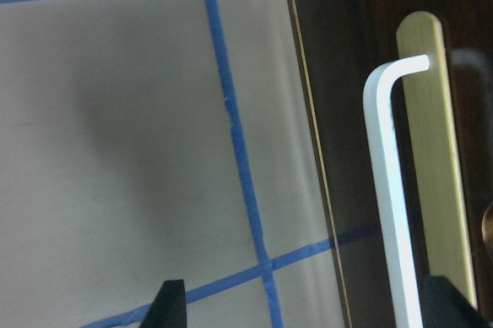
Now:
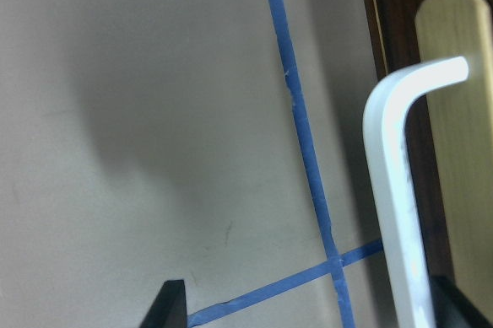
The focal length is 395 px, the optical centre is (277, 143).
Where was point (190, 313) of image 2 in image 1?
[129, 310]
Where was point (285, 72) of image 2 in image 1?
[225, 98]
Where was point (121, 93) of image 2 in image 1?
[79, 108]
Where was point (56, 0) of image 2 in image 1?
[28, 28]
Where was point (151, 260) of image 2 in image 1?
[97, 258]
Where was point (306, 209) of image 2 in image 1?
[240, 217]
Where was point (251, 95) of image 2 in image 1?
[194, 116]
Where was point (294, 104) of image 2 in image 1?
[231, 125]
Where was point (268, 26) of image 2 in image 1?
[210, 59]
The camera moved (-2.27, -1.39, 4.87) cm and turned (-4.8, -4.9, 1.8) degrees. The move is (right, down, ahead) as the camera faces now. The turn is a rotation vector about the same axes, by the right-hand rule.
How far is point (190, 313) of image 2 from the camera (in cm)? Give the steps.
Match in image 1: (129, 310)
Lens distortion: small
Without the rotation = (129, 310) rotated by (4.8, 4.9, -1.8) degrees = (175, 272)
Shift in y = 272 - 313 = -41 px
Pixels from centre = 272 - 143 = 129 px
Depth = (focal length * move down - pixels from centre * move ahead) / shift = (395 * (-1.39) - 129 * 4.87) / (-41) = (-549.05 - 628.23) / (-41) = -1177.28 / (-41) = 28.7 cm
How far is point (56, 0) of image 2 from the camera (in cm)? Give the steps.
Match in image 1: (28, 28)
Lens distortion: small
Without the rotation = (28, 28) rotated by (4.8, 4.9, -1.8) degrees = (63, 5)
Shift in x = 63 - 56 = 7 px, too small to triangulate
Depth by eye: about 22.5 cm
